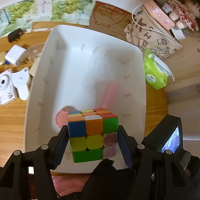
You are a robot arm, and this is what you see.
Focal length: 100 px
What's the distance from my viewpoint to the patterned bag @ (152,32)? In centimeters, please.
23.1 centimeters

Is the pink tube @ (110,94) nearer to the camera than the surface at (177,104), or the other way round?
the pink tube @ (110,94)

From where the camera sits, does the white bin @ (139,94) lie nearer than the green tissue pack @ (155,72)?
yep

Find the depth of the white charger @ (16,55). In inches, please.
7.0 inches

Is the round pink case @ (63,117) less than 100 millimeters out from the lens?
nope

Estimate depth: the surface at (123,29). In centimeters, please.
36.2 centimeters

